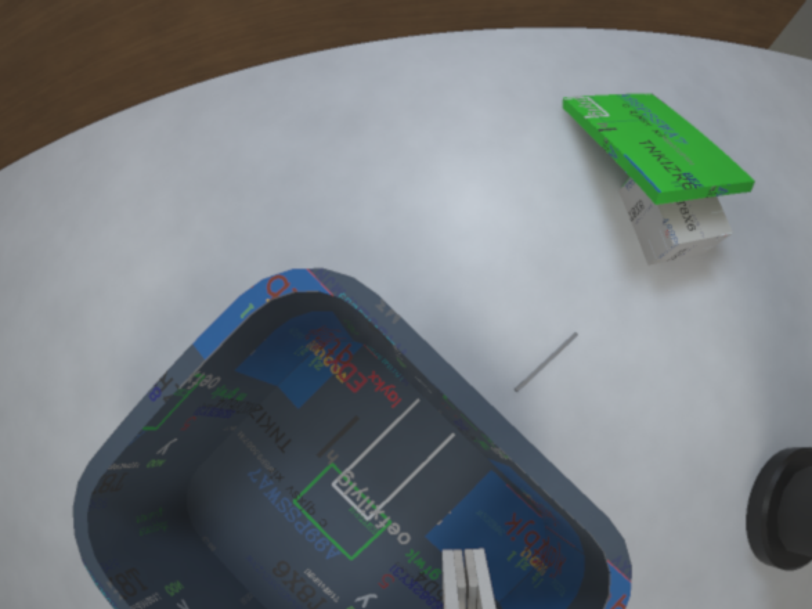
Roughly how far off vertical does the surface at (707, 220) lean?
Approx. 90 degrees.
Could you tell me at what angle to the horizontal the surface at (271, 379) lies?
Approx. 90 degrees.
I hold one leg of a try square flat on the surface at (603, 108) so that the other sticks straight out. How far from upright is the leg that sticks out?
Approx. 25 degrees.
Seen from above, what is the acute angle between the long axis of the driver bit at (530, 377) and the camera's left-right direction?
Approx. 40 degrees.
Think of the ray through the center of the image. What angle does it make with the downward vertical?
Approx. 16 degrees.
